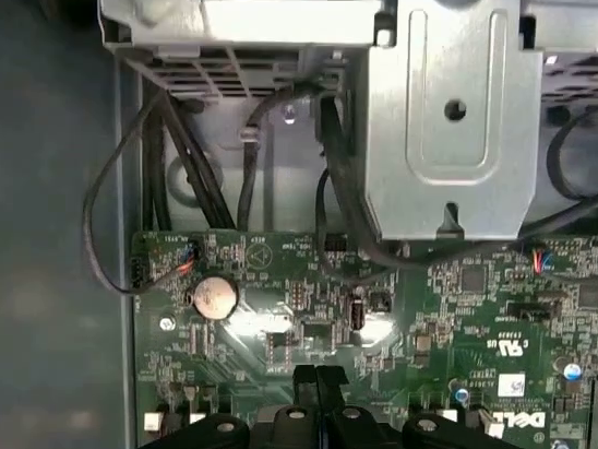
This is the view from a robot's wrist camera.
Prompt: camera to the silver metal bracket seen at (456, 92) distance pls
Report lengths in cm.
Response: 12.0 cm.

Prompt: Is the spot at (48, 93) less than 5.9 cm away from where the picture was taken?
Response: No.

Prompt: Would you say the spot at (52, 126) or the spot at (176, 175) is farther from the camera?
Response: The spot at (176, 175).

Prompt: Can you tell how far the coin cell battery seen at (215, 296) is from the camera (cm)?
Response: 20.3 cm.

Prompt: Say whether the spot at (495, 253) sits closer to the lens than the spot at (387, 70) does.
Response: No.

